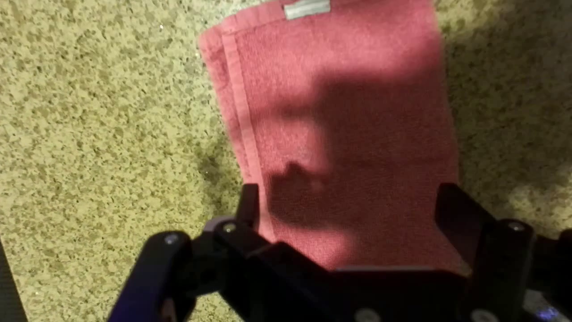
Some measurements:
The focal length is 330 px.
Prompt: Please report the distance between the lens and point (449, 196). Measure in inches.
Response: approximately 5.8 inches

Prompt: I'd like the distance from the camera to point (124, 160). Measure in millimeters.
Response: approximately 253 millimeters

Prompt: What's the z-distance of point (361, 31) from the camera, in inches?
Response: approximately 8.5 inches

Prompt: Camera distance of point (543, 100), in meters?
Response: approximately 0.217 meters

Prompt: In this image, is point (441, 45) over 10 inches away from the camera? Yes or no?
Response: no

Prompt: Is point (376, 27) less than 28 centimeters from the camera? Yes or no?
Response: yes

